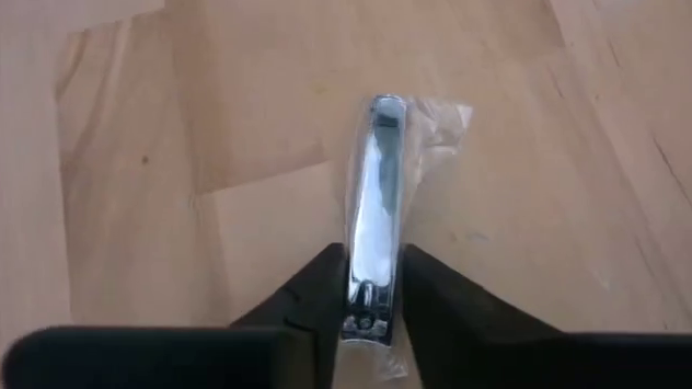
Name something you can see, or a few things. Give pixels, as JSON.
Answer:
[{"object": "clear wrapper", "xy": [375, 205]}]

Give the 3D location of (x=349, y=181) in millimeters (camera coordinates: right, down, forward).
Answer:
(1, -4, 113)

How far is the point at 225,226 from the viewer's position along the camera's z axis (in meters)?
0.11

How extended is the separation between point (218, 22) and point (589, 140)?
0.13 m

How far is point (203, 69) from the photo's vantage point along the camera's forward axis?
0.12m

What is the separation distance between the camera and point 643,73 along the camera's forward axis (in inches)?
4.55

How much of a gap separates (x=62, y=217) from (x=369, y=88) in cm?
11.0

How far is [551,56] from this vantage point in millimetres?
118

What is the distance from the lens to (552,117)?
11.4cm

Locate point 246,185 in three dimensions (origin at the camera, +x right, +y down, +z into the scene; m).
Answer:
(-0.032, -0.003, 0.114)

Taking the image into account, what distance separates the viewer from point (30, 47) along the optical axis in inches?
5.10

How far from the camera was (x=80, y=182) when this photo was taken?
11.7 cm

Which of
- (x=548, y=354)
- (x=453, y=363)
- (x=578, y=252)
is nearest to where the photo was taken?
(x=548, y=354)

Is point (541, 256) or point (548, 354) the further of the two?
point (541, 256)

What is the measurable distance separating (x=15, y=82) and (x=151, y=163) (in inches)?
2.48

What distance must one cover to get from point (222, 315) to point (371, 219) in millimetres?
53

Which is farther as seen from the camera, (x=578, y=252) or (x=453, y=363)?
(x=578, y=252)

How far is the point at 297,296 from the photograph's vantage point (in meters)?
0.07
